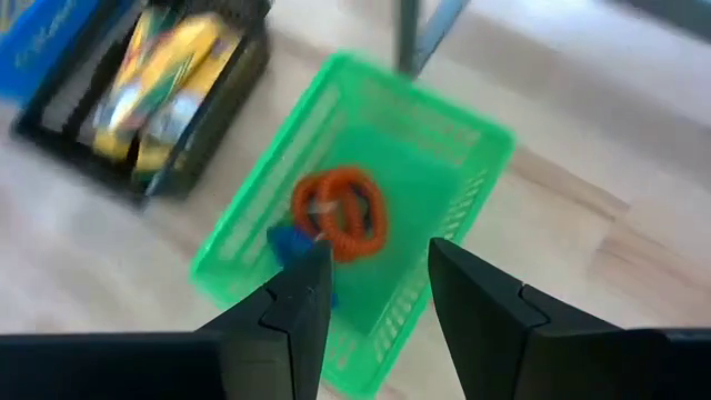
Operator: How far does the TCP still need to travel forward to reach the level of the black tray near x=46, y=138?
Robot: 13.7cm
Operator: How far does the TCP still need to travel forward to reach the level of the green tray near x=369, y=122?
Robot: 15.6cm
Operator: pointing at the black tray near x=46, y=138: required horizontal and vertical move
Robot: 21.1cm to the left, 1.0cm up
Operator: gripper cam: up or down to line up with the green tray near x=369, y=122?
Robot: Up
